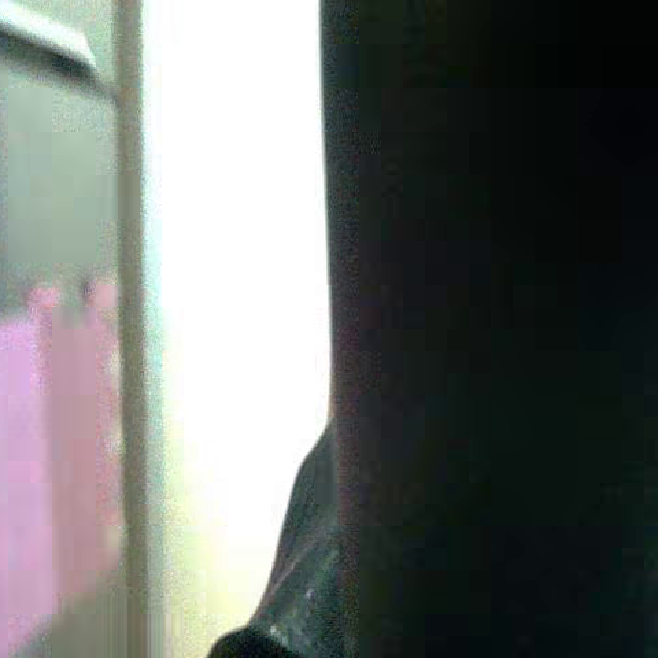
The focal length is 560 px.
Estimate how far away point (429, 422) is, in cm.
6.5
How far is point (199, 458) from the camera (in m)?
0.85
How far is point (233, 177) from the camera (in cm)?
77.4
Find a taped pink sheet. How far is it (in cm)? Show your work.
Location: (41, 455)
Endpoints: (43, 288), (43, 624)
Apparent span = 624 - 288 = 336 px
True span ≈ 38.7 cm
Depth = focal length * true span / apparent span = 560 * 38.7 / 336 = 64.5 cm
